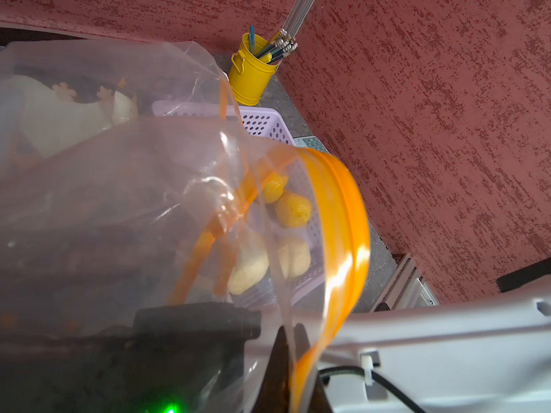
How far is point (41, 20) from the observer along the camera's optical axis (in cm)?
42.6

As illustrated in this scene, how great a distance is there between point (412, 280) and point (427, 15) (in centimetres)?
60.9

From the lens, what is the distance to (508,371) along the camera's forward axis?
94 millimetres

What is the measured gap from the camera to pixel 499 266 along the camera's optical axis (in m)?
0.522

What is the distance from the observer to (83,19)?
1.484ft

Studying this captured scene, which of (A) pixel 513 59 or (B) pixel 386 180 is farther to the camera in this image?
(B) pixel 386 180

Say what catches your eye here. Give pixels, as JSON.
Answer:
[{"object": "orange zip strip", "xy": [342, 221]}]

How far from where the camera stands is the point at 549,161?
418 mm

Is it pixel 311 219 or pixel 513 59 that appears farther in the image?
pixel 513 59

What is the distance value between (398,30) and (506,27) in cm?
20.3

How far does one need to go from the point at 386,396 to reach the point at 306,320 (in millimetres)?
54

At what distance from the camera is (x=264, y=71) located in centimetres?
52.3

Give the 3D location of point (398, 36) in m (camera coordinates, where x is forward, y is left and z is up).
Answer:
(0.535, -0.296, 0.381)

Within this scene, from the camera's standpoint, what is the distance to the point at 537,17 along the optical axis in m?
0.380

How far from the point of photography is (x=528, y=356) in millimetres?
93

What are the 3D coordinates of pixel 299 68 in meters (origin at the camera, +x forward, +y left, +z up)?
(0.747, -0.081, 0.419)

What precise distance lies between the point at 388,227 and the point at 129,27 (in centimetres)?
78.9

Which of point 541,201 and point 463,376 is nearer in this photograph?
point 463,376
